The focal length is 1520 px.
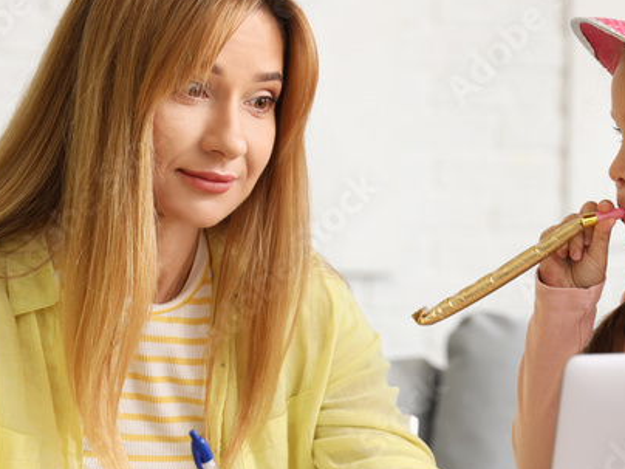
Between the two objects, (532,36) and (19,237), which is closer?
(19,237)

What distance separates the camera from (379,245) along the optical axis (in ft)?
12.2

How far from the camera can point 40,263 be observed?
1.47 metres

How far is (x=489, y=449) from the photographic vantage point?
229 cm

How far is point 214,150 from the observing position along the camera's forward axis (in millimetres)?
1453

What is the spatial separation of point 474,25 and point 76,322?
8.25ft

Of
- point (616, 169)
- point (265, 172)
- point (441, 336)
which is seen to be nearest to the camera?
point (616, 169)

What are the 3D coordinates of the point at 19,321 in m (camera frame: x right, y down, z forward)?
(-0.27, 0.08, 1.45)

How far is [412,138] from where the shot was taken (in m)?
3.76

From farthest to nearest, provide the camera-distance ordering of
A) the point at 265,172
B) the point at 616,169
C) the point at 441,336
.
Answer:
the point at 441,336 → the point at 265,172 → the point at 616,169

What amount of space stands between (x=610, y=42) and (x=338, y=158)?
7.69 feet

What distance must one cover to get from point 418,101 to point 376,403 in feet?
7.48

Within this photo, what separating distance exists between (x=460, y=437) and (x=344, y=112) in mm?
1535

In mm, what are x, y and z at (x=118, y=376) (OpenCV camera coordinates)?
(-180, 133, 1438)

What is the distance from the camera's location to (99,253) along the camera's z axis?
143 centimetres

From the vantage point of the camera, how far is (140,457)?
1480 mm

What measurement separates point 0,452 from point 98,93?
13.6 inches

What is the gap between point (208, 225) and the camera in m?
1.52

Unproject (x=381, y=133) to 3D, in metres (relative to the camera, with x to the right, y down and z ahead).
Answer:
(0.17, -0.25, 3.73)

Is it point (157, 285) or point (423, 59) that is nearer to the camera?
point (157, 285)

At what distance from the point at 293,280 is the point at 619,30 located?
444mm

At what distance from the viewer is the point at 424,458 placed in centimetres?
152
